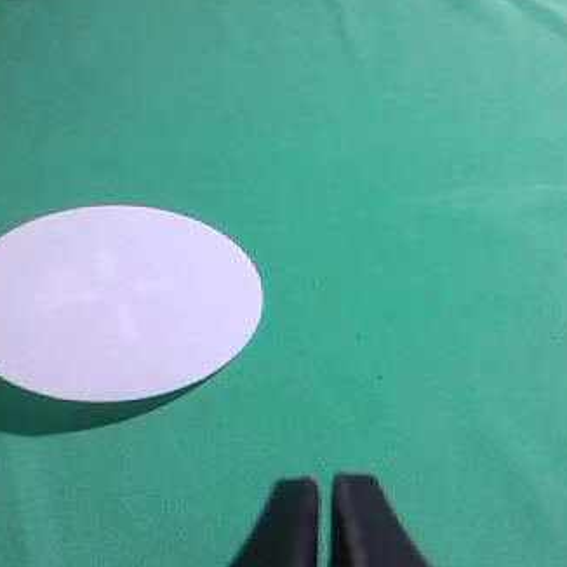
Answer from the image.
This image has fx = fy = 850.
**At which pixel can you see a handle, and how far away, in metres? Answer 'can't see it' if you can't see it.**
can't see it

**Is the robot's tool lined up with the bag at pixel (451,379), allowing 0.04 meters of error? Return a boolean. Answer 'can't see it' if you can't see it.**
can't see it

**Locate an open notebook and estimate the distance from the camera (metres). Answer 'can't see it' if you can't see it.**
can't see it

**Find the flat round white plate. Give the pixel, then the depth in metres. Answer 'can't see it' if you can't see it.**
(110,303), 0.343 meters

